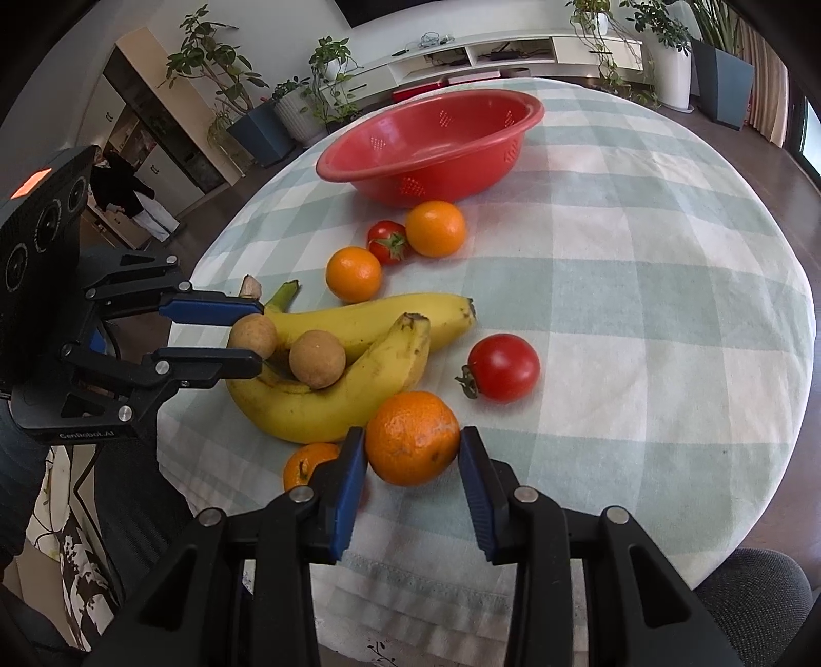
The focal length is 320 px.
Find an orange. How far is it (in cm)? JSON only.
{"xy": [411, 438], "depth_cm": 10.5}
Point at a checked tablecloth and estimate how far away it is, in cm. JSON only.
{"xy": [641, 307], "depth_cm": 13.5}
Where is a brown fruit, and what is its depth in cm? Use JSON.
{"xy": [252, 336], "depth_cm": 14.1}
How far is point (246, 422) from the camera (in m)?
0.20
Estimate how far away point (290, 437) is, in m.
0.15
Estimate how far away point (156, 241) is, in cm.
280.8
